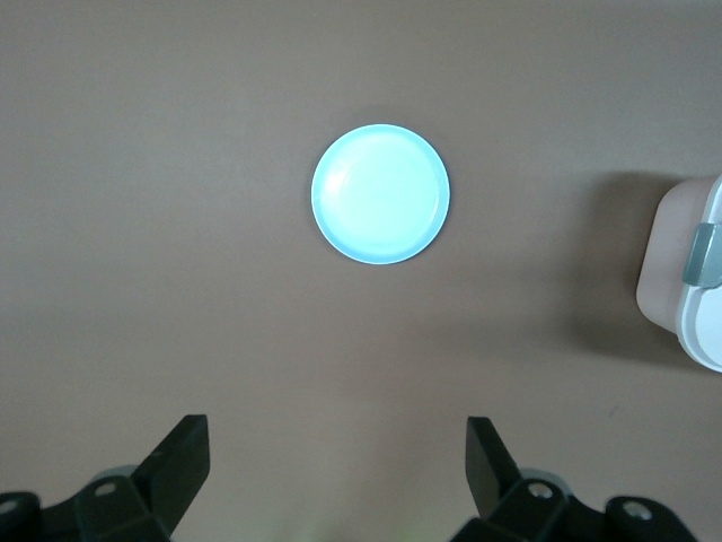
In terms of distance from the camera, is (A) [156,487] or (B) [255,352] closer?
(A) [156,487]

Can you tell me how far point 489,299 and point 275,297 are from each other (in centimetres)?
30.4

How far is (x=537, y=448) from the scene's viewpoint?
644 millimetres

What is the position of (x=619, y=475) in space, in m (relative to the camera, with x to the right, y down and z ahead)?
(0.379, 0.297, 0.643)

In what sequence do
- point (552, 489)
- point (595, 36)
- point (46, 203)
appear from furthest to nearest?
point (46, 203), point (595, 36), point (552, 489)

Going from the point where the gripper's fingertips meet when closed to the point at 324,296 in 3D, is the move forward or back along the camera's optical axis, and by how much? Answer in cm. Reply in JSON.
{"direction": "forward", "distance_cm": 46.5}

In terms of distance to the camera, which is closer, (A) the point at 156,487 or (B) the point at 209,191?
(A) the point at 156,487

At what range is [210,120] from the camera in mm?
602

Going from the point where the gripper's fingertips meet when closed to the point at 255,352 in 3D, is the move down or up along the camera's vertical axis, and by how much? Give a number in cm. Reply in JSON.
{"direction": "down", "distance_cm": 5.2}

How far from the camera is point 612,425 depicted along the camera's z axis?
24.90 inches

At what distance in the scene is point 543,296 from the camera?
61.1 cm

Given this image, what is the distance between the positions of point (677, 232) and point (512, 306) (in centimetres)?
21.4

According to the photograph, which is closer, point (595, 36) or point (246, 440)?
point (595, 36)

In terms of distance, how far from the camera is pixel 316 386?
65.0 centimetres

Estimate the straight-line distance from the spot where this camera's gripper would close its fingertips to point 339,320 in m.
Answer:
0.470

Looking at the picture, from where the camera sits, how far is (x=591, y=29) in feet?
1.834

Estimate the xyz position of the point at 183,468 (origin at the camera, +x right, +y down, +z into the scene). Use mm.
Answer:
(-54, 57, 130)

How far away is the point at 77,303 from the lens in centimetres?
65.2

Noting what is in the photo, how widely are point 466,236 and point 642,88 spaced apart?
295 mm

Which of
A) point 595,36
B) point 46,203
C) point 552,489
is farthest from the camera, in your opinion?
point 46,203

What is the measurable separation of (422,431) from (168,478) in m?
0.576

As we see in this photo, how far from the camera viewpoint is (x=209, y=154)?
0.609 m

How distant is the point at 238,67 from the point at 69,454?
0.648m

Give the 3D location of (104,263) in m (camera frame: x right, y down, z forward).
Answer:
(-0.384, -0.018, 0.641)

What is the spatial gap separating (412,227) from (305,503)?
456 millimetres

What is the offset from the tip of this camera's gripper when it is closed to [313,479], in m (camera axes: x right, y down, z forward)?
(-0.069, 0.252, 0.508)

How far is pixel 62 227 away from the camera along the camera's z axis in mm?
636
